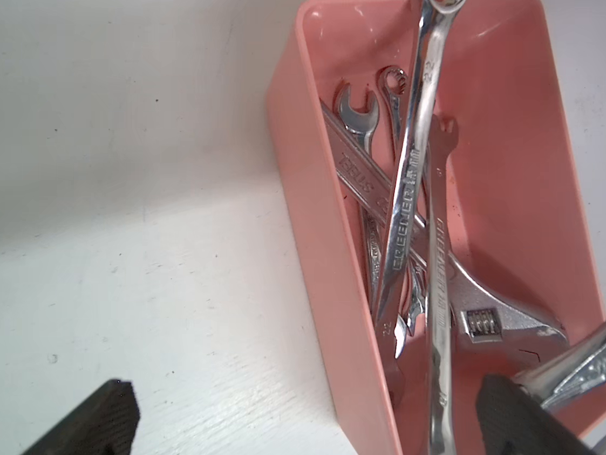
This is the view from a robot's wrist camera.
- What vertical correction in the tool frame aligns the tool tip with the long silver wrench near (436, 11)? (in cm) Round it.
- Up: 8 cm
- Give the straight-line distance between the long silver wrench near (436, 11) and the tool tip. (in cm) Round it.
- Approximately 17 cm
